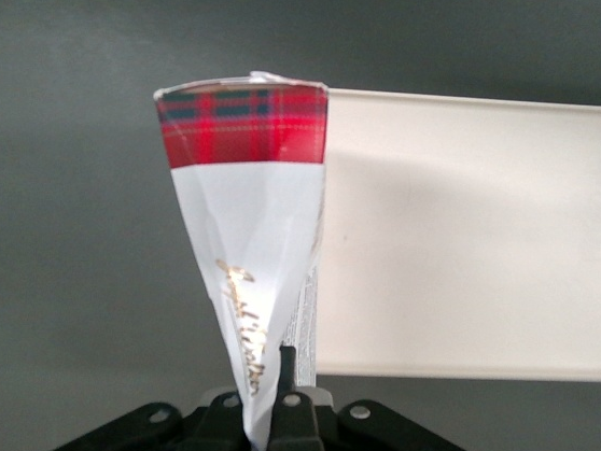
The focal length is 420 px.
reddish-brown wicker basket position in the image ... Can't see any reddish-brown wicker basket
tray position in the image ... (469, 248)
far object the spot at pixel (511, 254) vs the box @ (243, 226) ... The spot at pixel (511, 254)
